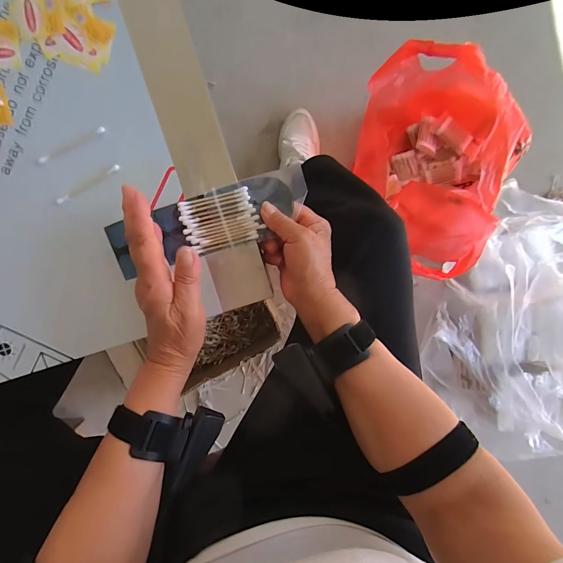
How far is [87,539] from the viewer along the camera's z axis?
8.54 inches

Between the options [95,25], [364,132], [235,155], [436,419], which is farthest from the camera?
[235,155]

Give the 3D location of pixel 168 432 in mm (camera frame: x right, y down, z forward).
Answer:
(-98, 130, 271)

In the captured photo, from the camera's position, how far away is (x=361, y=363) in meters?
0.279

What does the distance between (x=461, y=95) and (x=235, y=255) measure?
2.122 feet

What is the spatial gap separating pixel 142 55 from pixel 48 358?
329 mm

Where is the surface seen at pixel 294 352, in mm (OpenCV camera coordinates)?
(13, 68, 301)

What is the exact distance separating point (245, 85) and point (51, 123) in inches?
22.43

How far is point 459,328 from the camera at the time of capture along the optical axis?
22.07 inches

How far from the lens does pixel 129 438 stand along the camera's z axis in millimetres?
252

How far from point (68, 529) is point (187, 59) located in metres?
0.409

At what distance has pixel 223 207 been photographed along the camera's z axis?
32.7 centimetres

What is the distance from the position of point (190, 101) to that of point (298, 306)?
0.232 m

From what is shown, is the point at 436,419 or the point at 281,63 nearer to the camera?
the point at 436,419

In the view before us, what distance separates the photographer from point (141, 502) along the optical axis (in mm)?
246

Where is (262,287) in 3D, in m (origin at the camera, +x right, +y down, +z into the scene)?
(-0.021, 0.007, 0.342)

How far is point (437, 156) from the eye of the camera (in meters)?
0.735

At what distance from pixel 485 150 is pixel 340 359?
54.0cm

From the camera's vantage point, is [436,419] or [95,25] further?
[95,25]

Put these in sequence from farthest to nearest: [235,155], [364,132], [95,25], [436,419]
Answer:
[235,155] > [364,132] > [95,25] > [436,419]

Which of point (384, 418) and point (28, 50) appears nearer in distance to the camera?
point (384, 418)

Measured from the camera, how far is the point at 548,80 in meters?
0.789

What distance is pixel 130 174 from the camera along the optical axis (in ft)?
1.065
